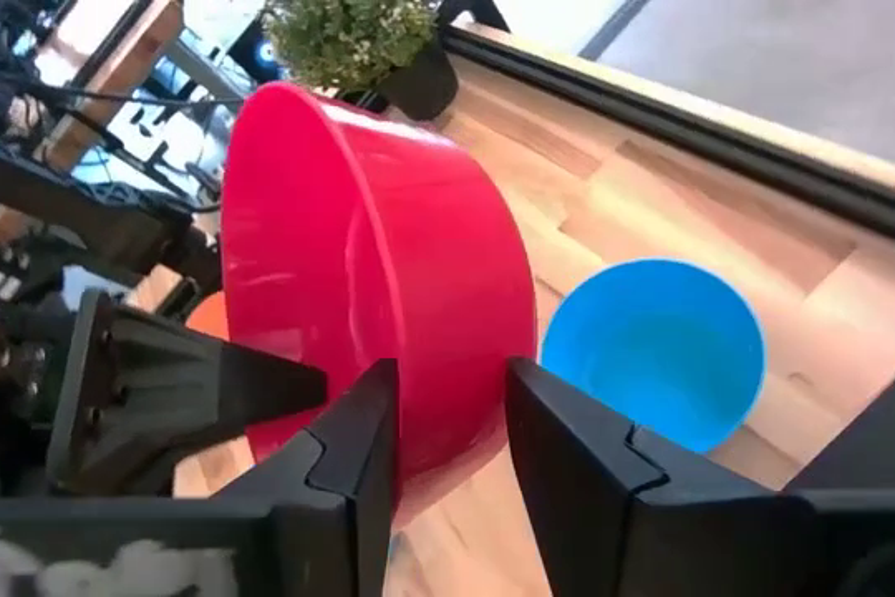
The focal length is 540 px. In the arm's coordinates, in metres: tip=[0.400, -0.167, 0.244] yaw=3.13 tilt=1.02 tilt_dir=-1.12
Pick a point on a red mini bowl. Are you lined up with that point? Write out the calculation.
Red mini bowl: pixel (385, 206)
Where the gripper would land if lowered straight down: (465, 389)
Gap right in the picture ~ 0.003 m
Gap up in the picture ~ 0.025 m
Picture right, in the arm's axes = (cos(yaw), sin(yaw)) = (cos(3.13), sin(3.13)) = (-1.000, 0.012)
Picture up, in the arm's axes = (-sin(yaw), cos(yaw)) = (-0.012, -1.000)
Move = gap right * picture right + gap up * picture up = 0.003 * (-1.000, 0.012) + 0.025 * (-0.012, -1.000) = (-0.003, -0.025) m
New position = tip + move = (0.400, -0.167) + (-0.003, -0.025) = (0.397, -0.192) m
Length of the move = sqrt((-0.003)**2 + (-0.025)**2) = 0.025 m
Lined up (within 0.02 m)? 0.025 >= 0.02, so no
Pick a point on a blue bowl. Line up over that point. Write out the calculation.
Blue bowl: pixel (653, 337)
Where the gripper would land if lowered straight down: (465, 389)
Gap right in the picture ~ -0.005 m (measured in the arm's xy plane; from this camera angle, the point appears right of the landing spot)
Gap up in the picture ~ 0.108 m
Picture right, in the arm's axes = (cos(yaw), sin(yaw)) = (cos(3.13), sin(3.13)) = (-1.000, 0.012)
Picture up, in the arm's axes = (-sin(yaw), cos(yaw)) = (-0.012, -1.000)
Move = gap right * picture right + gap up * picture up = -0.005 * (-1.000, 0.012) + 0.108 * (-0.012, -1.000) = (0.004, -0.108) m
New position = tip + move = (0.400, -0.167) + (0.004, -0.108) = (0.404, -0.275) m
Length of the move = sqrt(0.004**2 + (-0.108)**2) = 0.108 m
Lined up already (within 0.02 m)? 0.108 >= 0.02, so no
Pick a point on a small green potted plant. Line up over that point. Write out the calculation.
Small green potted plant: pixel (352, 43)
Where the gripper would land if lowered straight down: (465, 389)
Gap right in the picture ~ -0.146 m
Gap up in the picture ~ 0.345 m
Picture right, in the arm's axes = (cos(yaw), sin(yaw)) = (cos(3.13), sin(3.13)) = (-1.000, 0.012)
Picture up, in the arm's axes = (-sin(yaw), cos(yaw)) = (-0.012, -1.000)
Move = gap right * picture right + gap up * picture up = -0.146 * (-1.000, 0.012) + 0.345 * (-0.012, -1.000) = (0.142, -0.347) m
New position = tip + move = (0.400, -0.167) + (0.142, -0.347) = (0.542, -0.514) m
Length of the move = sqrt(0.142**2 + (-0.347)**2) = 0.375 m
Lined up already (within 0.02 m)? 0.375 >= 0.02, so no
